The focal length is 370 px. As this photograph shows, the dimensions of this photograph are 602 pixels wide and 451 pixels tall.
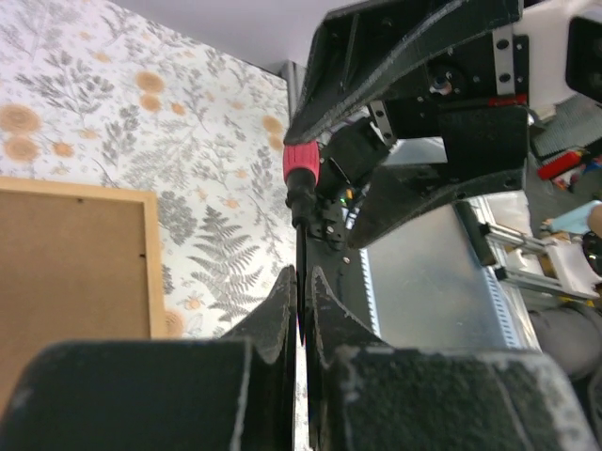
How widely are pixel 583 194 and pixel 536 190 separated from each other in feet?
4.11

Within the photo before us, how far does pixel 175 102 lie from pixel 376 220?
423 mm

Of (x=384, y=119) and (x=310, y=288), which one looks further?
(x=384, y=119)

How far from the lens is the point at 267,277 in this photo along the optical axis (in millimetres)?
497

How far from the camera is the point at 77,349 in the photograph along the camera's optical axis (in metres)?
0.03

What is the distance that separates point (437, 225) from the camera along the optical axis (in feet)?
2.56

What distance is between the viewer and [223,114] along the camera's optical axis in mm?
589

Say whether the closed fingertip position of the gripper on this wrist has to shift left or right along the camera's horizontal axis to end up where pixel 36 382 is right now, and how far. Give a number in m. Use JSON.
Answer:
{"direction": "left", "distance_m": 0.021}

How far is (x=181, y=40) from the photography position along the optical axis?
2.005 ft

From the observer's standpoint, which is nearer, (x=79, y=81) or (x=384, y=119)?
(x=384, y=119)

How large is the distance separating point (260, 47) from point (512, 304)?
0.76 metres

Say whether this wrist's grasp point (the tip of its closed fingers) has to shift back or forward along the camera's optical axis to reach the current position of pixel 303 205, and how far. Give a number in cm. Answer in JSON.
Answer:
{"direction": "forward", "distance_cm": 3.2}

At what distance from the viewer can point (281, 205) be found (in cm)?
56.9

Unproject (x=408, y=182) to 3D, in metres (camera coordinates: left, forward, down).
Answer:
(-0.071, 0.255, -0.030)

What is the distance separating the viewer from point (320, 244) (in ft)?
1.87

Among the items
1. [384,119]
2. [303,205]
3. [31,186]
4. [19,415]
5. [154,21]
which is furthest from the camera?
[154,21]

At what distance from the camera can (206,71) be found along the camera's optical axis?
0.61 metres

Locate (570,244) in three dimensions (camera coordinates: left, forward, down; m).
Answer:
(-0.690, 0.953, 0.048)

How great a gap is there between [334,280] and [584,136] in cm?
428.2

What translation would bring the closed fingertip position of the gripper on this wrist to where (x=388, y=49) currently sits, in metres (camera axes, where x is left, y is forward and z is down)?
(-0.044, 0.039, -0.111)

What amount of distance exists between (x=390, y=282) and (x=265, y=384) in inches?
23.59

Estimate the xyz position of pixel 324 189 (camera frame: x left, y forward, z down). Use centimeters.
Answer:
(-2.8, 58.6, -5.9)

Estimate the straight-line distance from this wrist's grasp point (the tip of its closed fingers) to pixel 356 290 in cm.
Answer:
43.3

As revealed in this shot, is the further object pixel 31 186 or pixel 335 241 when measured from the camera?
pixel 335 241

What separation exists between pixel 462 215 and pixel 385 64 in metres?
0.75

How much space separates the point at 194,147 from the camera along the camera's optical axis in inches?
20.76

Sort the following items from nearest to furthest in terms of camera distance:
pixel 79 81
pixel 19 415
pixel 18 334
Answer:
pixel 19 415 < pixel 18 334 < pixel 79 81
